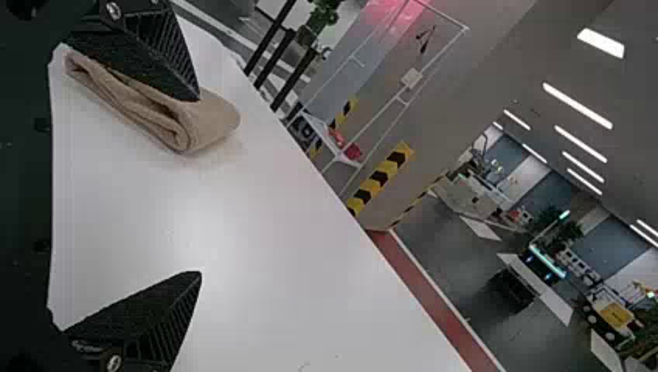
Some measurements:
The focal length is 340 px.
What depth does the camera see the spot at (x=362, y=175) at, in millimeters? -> 2539mm
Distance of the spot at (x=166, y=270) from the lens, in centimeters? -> 30.1cm
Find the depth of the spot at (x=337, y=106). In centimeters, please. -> 281.2cm
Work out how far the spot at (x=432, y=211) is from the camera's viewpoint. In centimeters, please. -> 520.4cm
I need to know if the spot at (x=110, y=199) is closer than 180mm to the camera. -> no
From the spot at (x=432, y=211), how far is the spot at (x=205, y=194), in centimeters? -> 508.1cm
